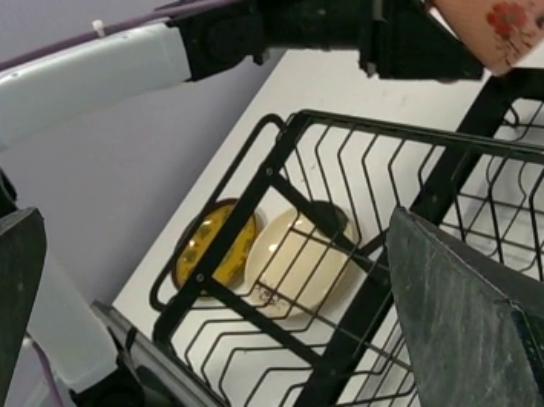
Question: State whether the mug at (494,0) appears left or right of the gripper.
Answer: Right.

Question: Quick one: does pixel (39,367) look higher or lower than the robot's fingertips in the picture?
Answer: Lower.

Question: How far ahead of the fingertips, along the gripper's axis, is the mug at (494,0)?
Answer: 308 millimeters.

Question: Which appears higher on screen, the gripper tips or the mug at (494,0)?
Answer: The mug at (494,0).

